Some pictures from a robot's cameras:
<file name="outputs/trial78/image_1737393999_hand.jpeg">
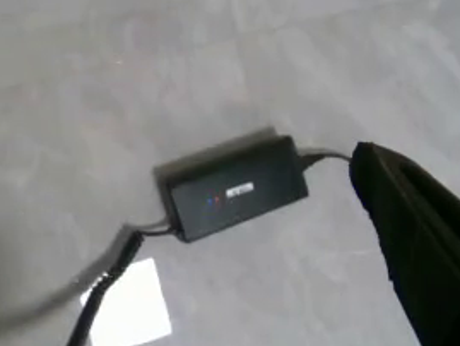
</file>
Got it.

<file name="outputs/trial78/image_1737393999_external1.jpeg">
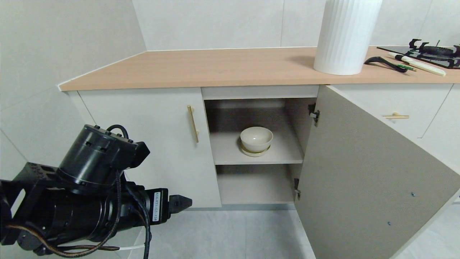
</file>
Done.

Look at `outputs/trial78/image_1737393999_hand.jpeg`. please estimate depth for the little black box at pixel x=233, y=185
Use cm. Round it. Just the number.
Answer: 85
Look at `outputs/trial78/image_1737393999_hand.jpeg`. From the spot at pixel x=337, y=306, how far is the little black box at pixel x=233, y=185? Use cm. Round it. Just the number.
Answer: 29
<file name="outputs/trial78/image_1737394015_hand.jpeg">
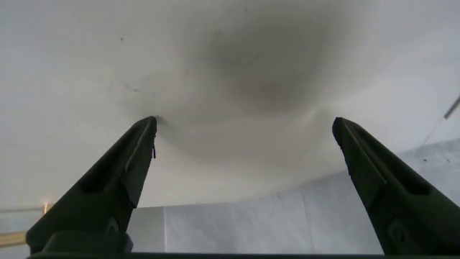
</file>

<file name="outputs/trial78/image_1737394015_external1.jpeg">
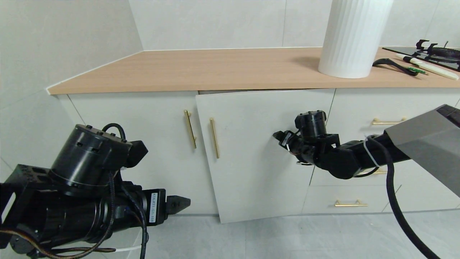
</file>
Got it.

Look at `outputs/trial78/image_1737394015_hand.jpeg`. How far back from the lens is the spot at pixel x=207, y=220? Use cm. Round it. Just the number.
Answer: 84
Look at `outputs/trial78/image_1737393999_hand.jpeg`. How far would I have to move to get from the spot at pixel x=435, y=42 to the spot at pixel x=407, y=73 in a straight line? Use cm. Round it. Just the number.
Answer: 8
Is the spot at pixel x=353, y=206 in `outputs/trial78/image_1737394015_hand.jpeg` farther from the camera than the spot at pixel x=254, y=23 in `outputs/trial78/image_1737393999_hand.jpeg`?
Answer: no
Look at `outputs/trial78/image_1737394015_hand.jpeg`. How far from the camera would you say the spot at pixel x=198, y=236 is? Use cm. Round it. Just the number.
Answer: 85
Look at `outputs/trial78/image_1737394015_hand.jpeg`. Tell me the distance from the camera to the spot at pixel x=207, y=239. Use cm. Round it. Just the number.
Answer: 83
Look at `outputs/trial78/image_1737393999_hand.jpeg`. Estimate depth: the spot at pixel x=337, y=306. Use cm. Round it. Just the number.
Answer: 98
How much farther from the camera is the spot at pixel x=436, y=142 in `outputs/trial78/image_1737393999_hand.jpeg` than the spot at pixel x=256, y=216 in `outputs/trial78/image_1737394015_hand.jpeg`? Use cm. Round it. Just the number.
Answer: 31
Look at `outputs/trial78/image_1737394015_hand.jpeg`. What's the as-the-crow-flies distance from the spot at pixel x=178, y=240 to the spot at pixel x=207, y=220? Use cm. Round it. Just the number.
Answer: 16
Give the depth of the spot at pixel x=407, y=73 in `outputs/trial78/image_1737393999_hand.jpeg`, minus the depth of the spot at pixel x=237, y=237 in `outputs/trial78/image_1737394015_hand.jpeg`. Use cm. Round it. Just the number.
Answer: 26
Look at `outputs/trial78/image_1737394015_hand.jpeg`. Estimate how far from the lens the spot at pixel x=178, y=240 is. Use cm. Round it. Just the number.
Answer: 90
